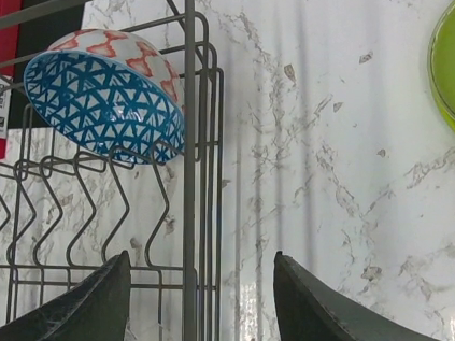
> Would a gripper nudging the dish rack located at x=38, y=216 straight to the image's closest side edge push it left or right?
Left
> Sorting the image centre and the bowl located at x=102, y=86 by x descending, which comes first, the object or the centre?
The centre
